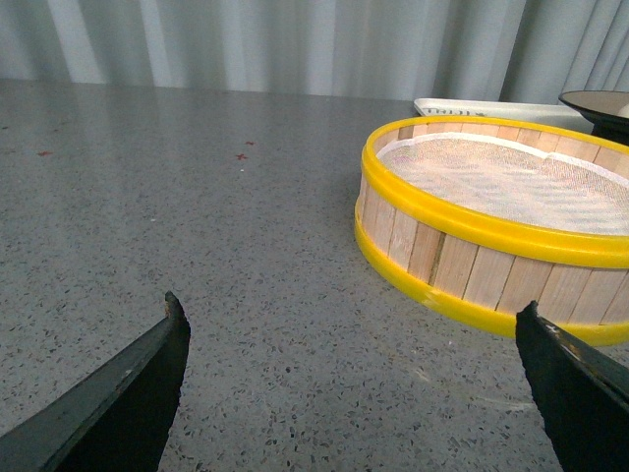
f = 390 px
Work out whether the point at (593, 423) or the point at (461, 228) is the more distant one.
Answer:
point at (461, 228)
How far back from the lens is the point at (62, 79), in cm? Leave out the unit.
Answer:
72.2
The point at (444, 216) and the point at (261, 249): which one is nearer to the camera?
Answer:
point at (444, 216)
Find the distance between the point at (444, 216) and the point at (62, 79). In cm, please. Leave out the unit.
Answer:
80.0
